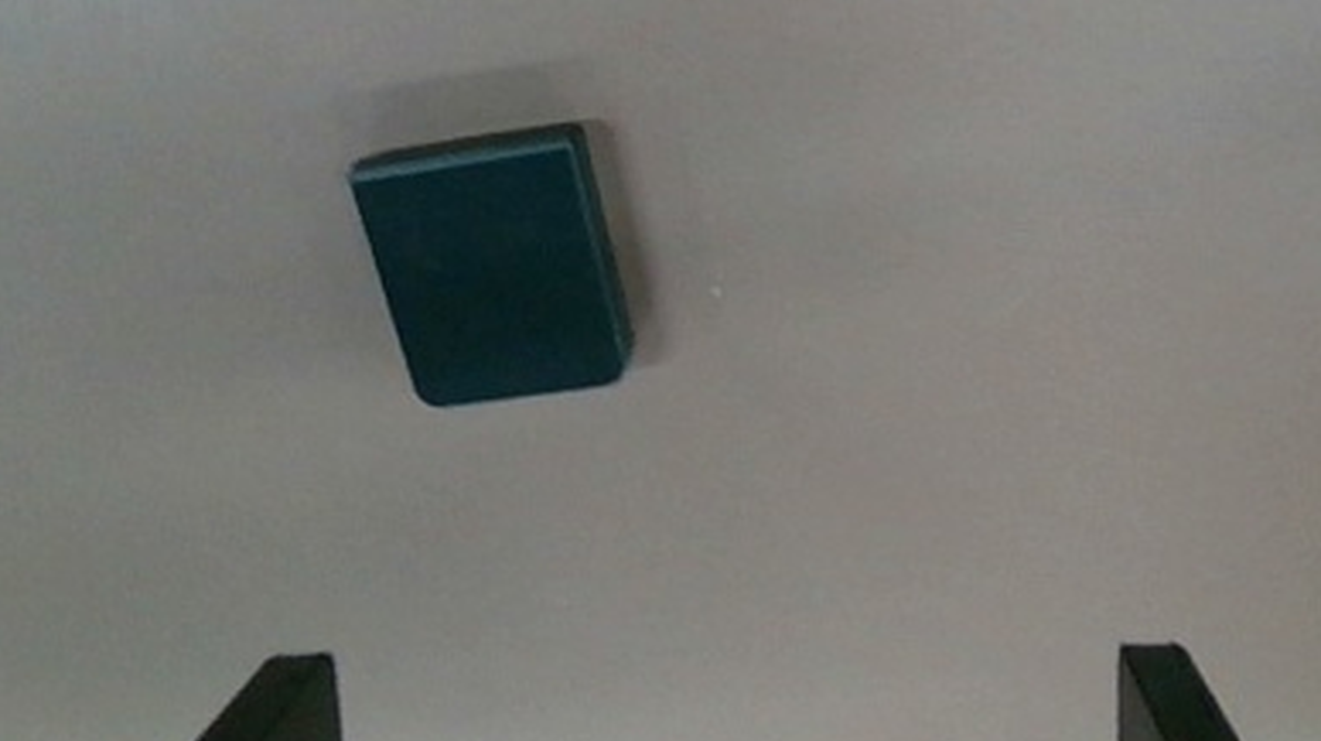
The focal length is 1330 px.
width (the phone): 7.3 centimetres
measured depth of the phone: 40.4 centimetres
